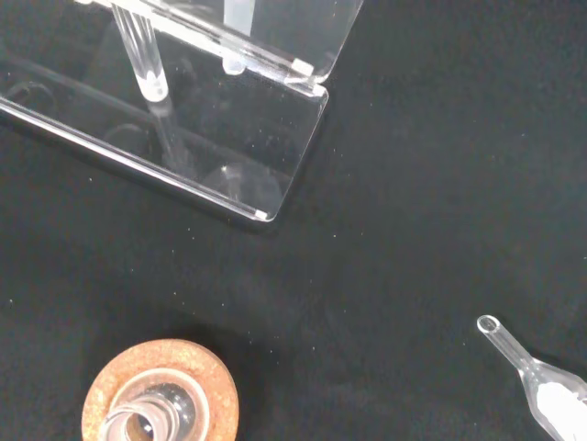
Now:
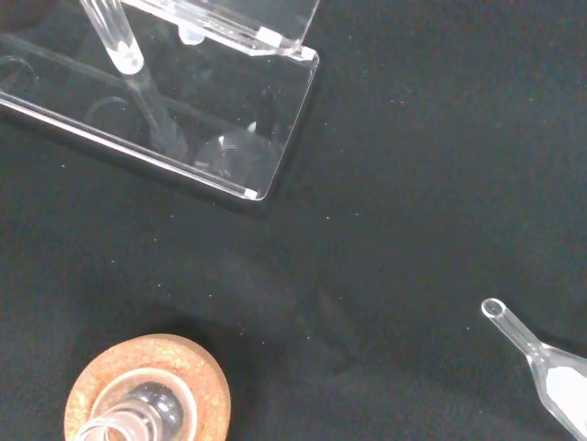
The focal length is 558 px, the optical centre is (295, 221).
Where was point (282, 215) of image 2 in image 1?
[290, 232]
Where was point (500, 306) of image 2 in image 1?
[494, 322]
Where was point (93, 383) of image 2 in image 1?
[111, 381]
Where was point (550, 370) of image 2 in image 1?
[541, 386]
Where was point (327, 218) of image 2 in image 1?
[333, 239]
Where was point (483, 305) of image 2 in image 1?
[479, 321]
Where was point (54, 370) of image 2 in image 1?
[71, 372]
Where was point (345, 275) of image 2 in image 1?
[348, 290]
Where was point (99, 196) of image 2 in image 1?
[121, 209]
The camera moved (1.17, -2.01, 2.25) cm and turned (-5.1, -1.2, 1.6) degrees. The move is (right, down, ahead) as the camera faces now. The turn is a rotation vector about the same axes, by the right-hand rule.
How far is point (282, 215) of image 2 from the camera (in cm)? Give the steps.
Same point in image 1: (290, 232)
Lens distortion: small
Without the rotation = (290, 232) rotated by (5.1, 1.2, -1.6) degrees = (301, 182)
Disparity in y = 182 − 215 = -33 px
Pixels from centre = 182 − 221 = -39 px
Depth = (focal length × move down − pixels from centre × move ahead) ÷ disparity = (558 × (-2.01) − (-39) × 2.25) ÷ (-33) = (-1121.58 − (-87.75)) ÷ (-33) = -1033.83 ÷ (-33) = 31.3 cm
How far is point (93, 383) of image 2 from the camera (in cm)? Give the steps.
Same point in image 1: (111, 381)
Lens distortion: small
Without the rotation = (111, 381) rotated by (5.1, 1.2, -1.6) degrees = (131, 332)
Disparity in y = 332 − 383 = -51 px
Pixels from centre = 332 − 221 = 111 px
Depth = (focal length × move down − pixels from centre × move ahead) ÷ disparity = (558 × (-2.01) − 111 × 2.25) ÷ (-51) = (-1121.58 − 249.75) ÷ (-51) = -1371.33 ÷ (-51) = 26.9 cm
